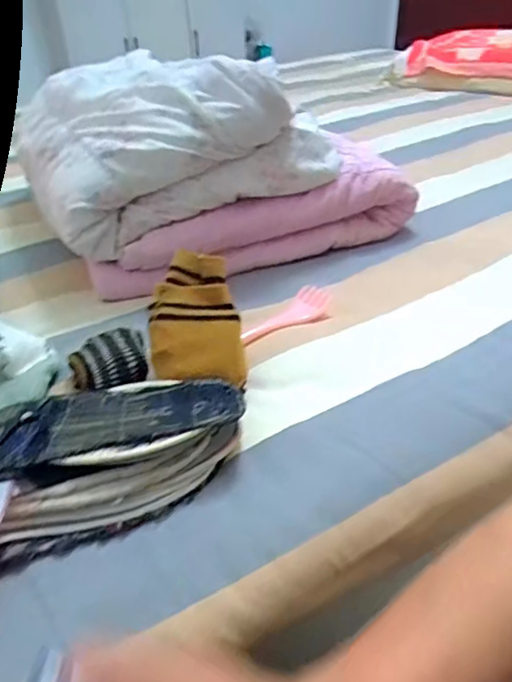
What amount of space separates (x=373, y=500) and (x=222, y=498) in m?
0.105

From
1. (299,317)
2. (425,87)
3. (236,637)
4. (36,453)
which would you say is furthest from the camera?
(425,87)

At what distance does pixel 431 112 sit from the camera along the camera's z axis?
123.8 cm

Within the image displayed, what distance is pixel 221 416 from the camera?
14.09 inches

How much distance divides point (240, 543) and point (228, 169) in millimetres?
398

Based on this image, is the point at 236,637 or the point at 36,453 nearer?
the point at 236,637

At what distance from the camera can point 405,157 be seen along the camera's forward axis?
1.056m

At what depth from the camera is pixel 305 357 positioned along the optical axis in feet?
1.556

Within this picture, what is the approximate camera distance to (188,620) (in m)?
0.295

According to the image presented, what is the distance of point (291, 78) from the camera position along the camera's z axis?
1.673 m

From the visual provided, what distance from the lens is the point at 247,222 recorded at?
60.4cm

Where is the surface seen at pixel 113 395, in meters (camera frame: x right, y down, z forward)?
(-0.109, 0.042, 0.390)

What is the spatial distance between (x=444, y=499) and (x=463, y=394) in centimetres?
9.5

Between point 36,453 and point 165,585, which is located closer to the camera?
point 165,585

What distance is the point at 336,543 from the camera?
0.339 m

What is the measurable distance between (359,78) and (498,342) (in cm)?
145.1

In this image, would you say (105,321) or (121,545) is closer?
(121,545)

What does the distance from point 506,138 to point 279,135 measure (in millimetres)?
598

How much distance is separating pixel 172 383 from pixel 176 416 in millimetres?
43

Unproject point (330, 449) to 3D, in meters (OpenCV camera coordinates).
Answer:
(0.056, 0.083, 0.389)

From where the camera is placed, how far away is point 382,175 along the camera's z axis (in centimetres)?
64.2

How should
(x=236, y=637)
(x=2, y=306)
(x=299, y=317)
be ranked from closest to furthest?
1. (x=236, y=637)
2. (x=299, y=317)
3. (x=2, y=306)

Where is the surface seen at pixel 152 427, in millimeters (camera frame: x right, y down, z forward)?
(-71, 59, 352)
